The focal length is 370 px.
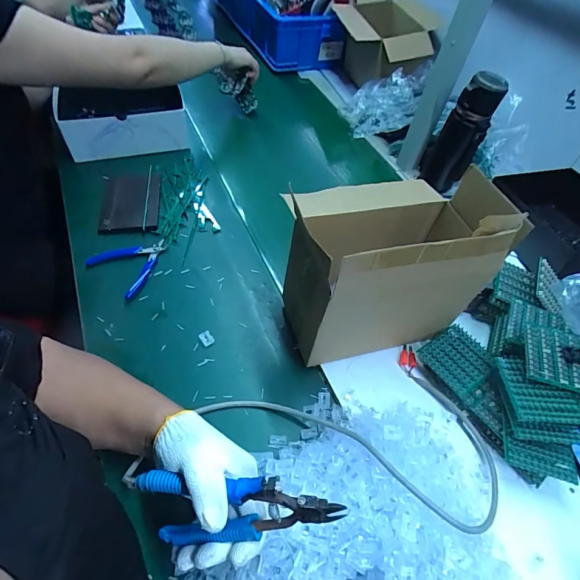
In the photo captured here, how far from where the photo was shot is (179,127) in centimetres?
72.4

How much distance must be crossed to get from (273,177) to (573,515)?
35.65 inches

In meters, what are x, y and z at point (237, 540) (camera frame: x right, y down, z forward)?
(-0.048, 0.231, 0.339)

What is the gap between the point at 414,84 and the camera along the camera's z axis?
902 mm

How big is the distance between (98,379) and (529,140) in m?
1.003

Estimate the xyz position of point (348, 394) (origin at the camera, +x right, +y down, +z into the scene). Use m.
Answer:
(0.077, 0.140, 0.490)

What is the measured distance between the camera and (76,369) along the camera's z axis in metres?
0.424

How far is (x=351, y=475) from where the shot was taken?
40.6cm

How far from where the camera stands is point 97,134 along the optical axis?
0.712 m

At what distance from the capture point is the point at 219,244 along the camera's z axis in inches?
26.05

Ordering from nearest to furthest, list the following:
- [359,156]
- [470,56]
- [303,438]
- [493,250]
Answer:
1. [493,250]
2. [303,438]
3. [470,56]
4. [359,156]

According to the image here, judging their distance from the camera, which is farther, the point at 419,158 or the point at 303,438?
the point at 419,158

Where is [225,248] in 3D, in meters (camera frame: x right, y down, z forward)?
(-0.114, -0.073, 0.653)

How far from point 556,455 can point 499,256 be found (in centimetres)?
24.4

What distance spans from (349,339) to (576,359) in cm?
28.3

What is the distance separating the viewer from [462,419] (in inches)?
19.14

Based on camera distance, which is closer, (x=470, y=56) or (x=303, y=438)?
(x=303, y=438)

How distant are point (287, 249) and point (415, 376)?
2.346 feet

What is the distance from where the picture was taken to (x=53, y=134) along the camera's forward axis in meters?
0.690

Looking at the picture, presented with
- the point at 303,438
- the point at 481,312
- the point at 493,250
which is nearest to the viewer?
the point at 493,250

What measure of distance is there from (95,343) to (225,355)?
7.52 inches

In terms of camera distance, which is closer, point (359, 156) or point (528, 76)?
point (528, 76)

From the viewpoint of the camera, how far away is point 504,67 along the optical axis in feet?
2.419
